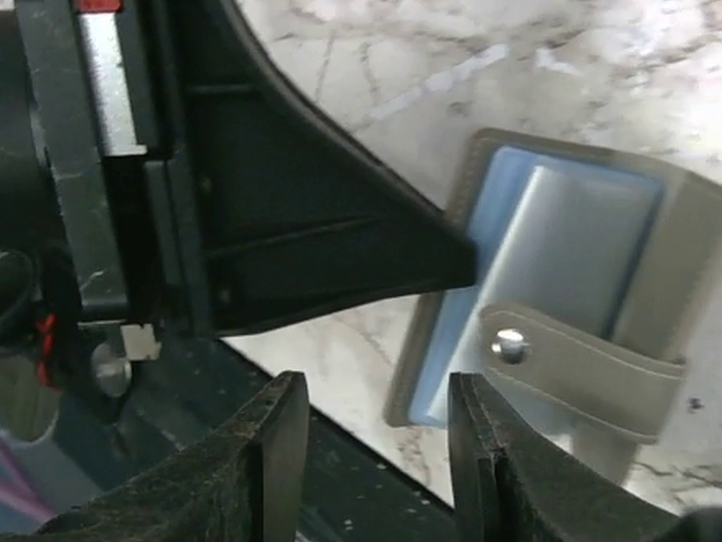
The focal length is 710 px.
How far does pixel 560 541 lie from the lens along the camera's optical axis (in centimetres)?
5.9

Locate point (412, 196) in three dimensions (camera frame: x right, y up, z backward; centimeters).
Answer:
(1.4, 2.1, -19.6)

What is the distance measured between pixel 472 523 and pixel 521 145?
129 mm

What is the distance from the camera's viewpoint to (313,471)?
1.081 feet

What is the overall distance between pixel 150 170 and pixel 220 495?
0.098m

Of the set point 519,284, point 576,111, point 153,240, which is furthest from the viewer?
point 576,111

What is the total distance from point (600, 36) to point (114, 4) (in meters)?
0.165

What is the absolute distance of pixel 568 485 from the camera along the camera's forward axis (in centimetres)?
8.3

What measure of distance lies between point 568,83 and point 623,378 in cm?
12.4

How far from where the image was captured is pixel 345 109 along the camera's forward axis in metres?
0.300

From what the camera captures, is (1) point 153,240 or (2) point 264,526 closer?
(2) point 264,526

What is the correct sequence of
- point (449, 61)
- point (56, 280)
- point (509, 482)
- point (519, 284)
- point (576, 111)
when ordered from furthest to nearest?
1. point (56, 280)
2. point (449, 61)
3. point (576, 111)
4. point (519, 284)
5. point (509, 482)

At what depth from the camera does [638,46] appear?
0.234 m

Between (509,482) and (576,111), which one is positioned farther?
(576,111)

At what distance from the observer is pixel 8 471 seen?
17.93 inches

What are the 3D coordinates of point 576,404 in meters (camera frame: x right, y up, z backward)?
(0.054, -0.034, -0.173)

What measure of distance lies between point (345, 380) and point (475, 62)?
0.144 meters

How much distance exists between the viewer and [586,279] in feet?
0.669

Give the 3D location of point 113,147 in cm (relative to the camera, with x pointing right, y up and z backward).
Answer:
(-5.2, 2.6, -15.5)

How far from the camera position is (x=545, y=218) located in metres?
0.197

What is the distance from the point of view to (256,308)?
19.1 centimetres

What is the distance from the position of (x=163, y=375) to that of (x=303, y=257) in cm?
21.4

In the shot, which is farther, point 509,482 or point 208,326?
point 208,326
